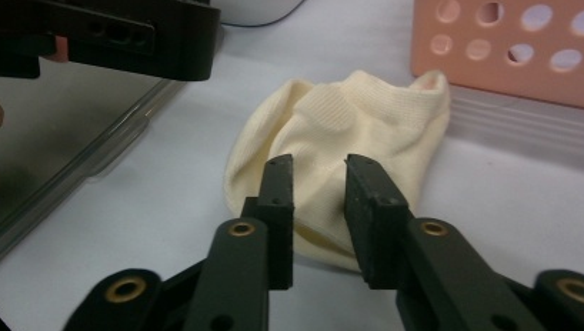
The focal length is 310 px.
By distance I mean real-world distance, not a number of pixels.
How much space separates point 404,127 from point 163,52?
77 millimetres

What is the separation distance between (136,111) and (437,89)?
0.525ft

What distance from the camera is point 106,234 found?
0.447ft

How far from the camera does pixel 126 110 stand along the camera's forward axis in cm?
18.3

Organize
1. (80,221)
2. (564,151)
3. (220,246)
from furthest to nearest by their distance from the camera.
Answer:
(80,221), (564,151), (220,246)

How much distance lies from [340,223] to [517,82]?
0.347 ft

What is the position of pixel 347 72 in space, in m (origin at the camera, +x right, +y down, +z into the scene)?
(0.031, -0.052, 0.171)

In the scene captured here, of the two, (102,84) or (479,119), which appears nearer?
(479,119)

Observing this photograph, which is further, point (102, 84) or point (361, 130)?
point (102, 84)

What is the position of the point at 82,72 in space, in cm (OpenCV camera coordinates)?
(-15.4, -6.9, 22.8)

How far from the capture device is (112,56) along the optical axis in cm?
8.6

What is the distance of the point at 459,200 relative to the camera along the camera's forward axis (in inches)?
4.50

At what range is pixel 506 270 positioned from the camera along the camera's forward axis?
0.320 feet

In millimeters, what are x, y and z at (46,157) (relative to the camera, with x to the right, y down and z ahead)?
(-134, -4, 170)

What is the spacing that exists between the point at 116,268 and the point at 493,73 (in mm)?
178

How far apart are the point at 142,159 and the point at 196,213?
0.051 metres

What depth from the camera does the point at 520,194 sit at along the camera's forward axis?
4.37 inches

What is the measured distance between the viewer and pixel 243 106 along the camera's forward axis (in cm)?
17.1

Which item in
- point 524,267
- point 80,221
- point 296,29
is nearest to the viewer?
point 524,267

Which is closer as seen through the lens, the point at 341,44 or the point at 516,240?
the point at 516,240

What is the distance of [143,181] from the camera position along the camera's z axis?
5.94 inches

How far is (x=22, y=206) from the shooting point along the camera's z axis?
0.489ft

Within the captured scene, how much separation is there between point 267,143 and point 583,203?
11.0 centimetres
